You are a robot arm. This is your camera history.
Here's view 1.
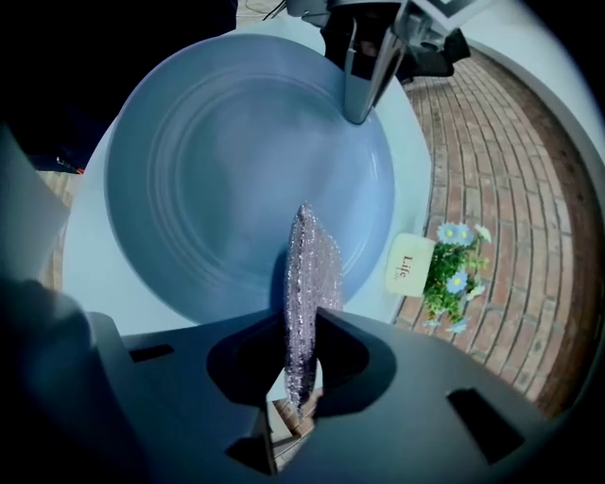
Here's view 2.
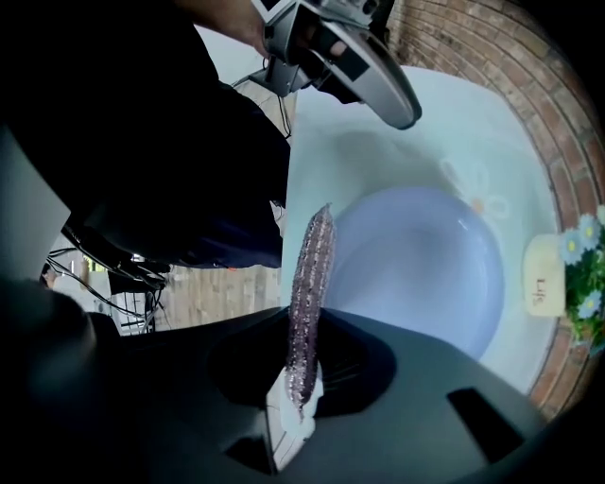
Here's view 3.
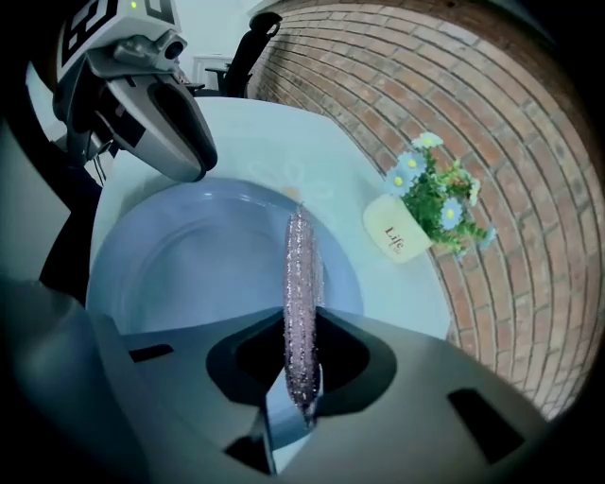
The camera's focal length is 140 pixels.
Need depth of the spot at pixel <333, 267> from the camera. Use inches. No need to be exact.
~6 inches
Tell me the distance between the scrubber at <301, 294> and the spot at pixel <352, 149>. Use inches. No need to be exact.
~18 inches
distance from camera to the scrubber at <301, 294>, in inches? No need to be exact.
~4 inches
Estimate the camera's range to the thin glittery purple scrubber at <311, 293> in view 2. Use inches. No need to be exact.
~3 inches
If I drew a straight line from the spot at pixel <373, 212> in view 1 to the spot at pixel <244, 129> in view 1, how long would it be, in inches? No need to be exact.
~6 inches
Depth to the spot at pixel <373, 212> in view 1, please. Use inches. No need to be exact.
~7 inches
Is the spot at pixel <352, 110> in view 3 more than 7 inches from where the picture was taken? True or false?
true
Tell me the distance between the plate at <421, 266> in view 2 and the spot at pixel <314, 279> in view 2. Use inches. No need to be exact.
~6 inches
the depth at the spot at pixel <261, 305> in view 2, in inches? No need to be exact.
~45 inches
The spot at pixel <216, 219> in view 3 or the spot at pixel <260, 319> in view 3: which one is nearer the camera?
the spot at pixel <260, 319> in view 3
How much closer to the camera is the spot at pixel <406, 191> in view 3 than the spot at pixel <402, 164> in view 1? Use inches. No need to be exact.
4 inches
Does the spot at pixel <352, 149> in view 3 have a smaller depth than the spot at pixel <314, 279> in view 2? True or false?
false
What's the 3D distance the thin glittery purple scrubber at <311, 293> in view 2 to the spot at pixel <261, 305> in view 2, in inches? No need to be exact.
~49 inches
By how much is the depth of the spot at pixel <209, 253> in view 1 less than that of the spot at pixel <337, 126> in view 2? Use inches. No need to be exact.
4 inches
